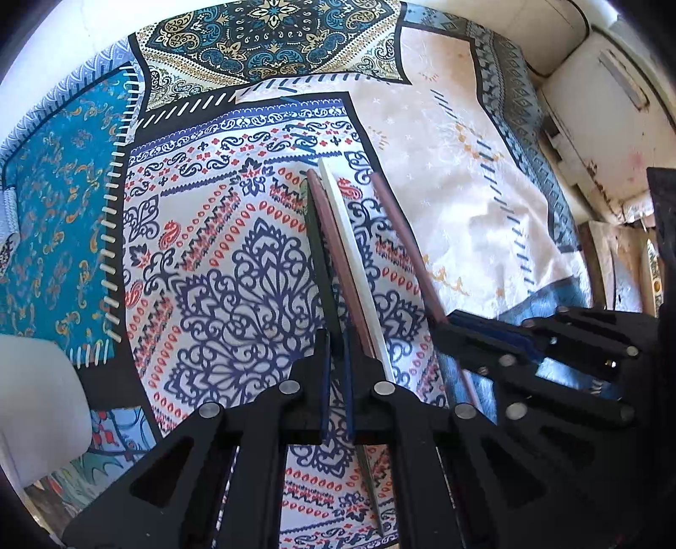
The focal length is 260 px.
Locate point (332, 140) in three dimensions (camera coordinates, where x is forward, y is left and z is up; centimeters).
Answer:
(15.6, 0.4, 8.7)

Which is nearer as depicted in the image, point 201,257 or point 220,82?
point 201,257

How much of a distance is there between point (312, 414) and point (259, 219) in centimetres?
10.4

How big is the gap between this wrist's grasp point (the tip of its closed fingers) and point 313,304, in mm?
22

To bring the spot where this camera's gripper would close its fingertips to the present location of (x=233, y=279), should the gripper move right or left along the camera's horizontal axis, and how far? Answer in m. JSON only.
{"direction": "left", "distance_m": 0.054}

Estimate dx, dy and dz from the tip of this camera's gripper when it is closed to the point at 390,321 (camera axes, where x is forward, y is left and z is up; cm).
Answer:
(0.3, -2.8, 0.9)

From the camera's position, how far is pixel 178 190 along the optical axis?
12.9 cm

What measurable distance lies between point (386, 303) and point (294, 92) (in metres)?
0.16

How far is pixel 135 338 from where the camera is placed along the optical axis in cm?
10.6

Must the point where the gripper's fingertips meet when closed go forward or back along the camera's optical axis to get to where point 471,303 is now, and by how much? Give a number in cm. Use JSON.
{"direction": "forward", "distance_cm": 1.9}

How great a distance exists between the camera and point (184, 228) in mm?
126

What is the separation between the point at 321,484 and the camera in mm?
109

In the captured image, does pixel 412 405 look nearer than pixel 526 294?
Yes

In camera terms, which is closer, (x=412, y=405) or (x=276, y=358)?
(x=412, y=405)

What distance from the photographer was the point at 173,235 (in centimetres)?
12.4

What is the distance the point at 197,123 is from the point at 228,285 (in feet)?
0.40

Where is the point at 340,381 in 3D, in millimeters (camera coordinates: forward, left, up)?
(124, -1, -55)

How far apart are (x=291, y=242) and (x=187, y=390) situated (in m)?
0.10

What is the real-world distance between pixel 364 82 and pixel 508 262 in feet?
0.59

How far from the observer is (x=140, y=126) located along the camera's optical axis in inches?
5.24

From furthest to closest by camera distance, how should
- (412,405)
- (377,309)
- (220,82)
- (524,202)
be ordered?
(524,202)
(220,82)
(377,309)
(412,405)

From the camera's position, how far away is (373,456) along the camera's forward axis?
11.8cm

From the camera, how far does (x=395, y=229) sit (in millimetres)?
147

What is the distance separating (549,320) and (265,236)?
15.7cm

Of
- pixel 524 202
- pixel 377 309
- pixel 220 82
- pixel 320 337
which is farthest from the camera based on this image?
pixel 524 202

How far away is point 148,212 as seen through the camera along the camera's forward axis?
0.402ft

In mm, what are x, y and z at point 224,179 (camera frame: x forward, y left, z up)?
(137, 68, 55)
